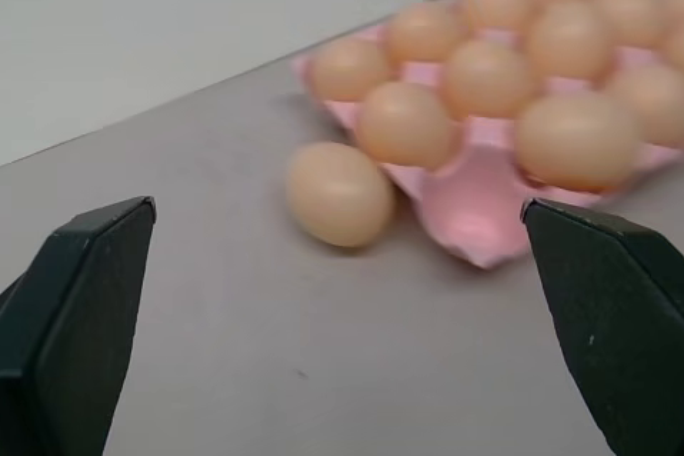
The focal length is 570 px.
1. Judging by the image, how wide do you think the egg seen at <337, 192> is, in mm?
43 mm
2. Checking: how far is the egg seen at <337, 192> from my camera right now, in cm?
22 cm
